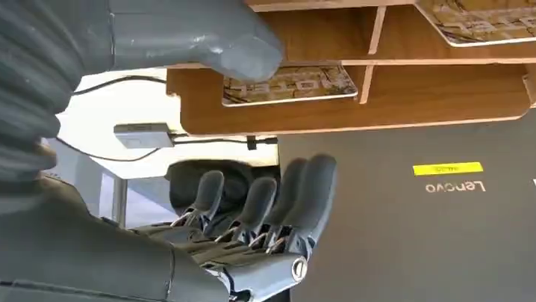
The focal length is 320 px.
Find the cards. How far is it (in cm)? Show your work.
Position in the image: (290, 84)
Edge pixels: (222, 89), (351, 78)
Apparent size = sqrt((351 - 222)^2 + (89 - 78)^2) = 129 px
True size ≈ 5.6 cm
Distance from the camera = focal length * true size / apparent size = 320 * 5.6 / 129 = 13.9 cm
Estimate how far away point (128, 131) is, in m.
0.428
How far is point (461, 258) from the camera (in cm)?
30.7
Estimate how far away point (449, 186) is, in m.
0.348
